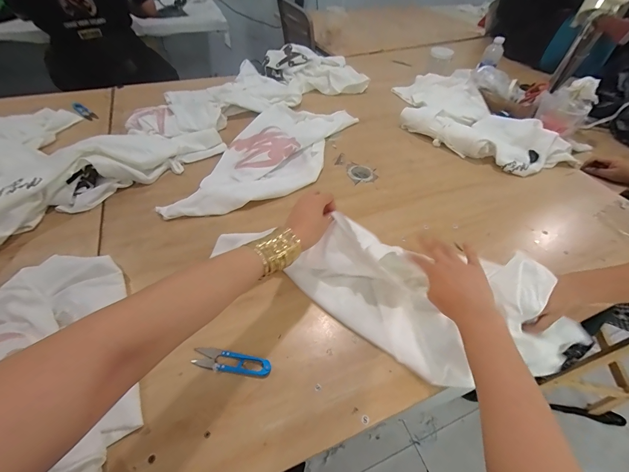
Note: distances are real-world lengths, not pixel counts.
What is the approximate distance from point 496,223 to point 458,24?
1.443 meters

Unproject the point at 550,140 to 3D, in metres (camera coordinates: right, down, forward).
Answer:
(0.659, -0.266, 0.789)

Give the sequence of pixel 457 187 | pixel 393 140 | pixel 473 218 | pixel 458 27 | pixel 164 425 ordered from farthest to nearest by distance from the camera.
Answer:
pixel 458 27
pixel 393 140
pixel 457 187
pixel 473 218
pixel 164 425

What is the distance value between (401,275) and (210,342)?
347mm

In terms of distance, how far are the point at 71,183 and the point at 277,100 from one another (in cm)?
59.0

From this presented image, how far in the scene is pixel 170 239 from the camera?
57.4cm

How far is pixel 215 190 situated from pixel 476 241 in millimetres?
583

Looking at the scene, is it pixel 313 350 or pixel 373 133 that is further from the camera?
pixel 373 133

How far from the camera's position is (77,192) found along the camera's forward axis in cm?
61.5

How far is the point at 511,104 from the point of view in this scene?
0.940 meters

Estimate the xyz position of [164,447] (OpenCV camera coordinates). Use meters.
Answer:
(-0.191, 0.269, 0.359)

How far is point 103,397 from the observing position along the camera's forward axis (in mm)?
204

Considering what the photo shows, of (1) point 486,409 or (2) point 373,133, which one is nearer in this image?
(1) point 486,409

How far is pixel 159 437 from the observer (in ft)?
1.200

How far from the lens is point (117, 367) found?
0.694 feet

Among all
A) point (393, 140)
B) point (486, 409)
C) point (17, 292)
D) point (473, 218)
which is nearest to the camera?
point (486, 409)

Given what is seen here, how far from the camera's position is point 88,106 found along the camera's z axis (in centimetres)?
92.4

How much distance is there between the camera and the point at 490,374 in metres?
0.280

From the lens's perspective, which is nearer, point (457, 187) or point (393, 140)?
point (457, 187)

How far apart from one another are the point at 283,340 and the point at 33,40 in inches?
79.83

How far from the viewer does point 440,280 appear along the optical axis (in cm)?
39.7

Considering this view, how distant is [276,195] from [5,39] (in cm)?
193.9

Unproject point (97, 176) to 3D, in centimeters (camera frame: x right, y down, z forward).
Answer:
(-50.7, -13.8, 66.2)
